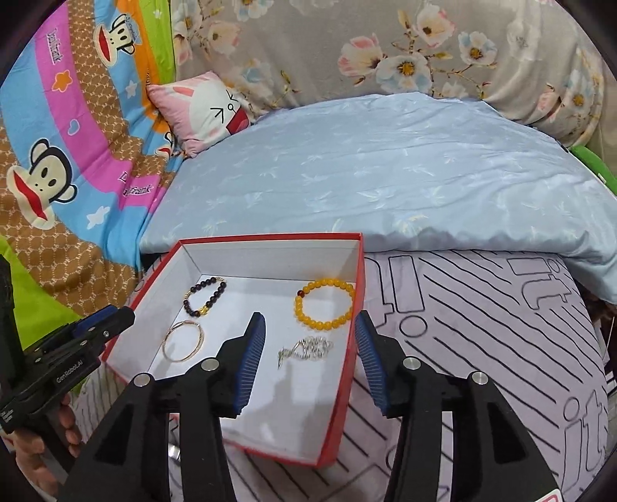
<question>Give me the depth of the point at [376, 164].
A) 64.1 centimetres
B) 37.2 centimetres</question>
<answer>B</answer>
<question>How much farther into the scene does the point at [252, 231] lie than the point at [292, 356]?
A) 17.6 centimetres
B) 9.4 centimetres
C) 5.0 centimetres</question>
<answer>B</answer>
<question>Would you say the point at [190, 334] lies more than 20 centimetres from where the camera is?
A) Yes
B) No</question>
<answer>A</answer>
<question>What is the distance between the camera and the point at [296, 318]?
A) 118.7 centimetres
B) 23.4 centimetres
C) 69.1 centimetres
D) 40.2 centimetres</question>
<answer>B</answer>
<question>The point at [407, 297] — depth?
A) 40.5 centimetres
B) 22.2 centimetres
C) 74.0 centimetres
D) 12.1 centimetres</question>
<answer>B</answer>
